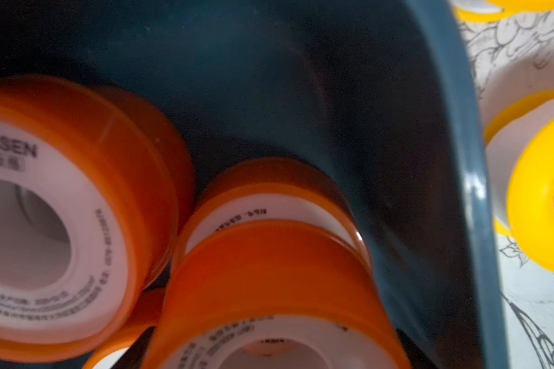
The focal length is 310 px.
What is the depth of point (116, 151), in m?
0.079
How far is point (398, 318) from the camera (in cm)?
12.0
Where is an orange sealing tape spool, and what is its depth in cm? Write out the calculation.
Position in the image: (272, 281)
Opposite edges: (153, 335), (396, 335)
Span in pixels = 396 - 153 = 243 px
Real span: about 4.9 cm
Distance from the camera = focal length * real span / span in pixels = 310 * 4.9 / 243 = 6.3 cm
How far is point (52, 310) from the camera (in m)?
0.084
